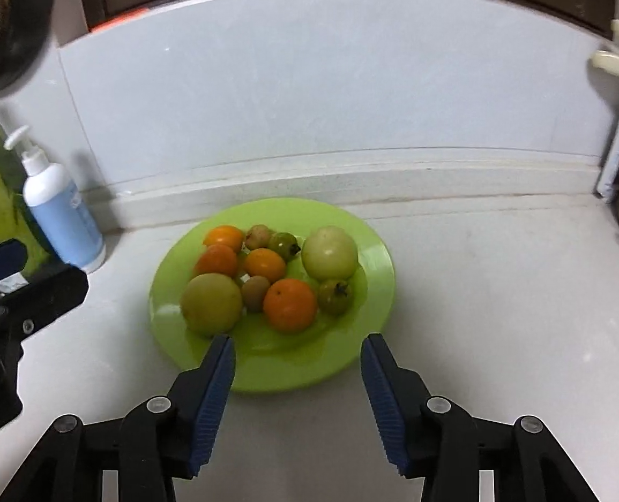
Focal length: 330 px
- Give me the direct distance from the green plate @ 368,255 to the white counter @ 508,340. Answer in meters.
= 0.148
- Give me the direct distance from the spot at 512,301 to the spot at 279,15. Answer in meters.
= 0.339
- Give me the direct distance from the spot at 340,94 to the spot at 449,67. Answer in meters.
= 0.123
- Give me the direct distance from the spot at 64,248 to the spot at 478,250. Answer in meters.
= 0.446
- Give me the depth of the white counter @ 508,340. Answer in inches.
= 9.3
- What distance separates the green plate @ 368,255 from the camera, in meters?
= 0.296
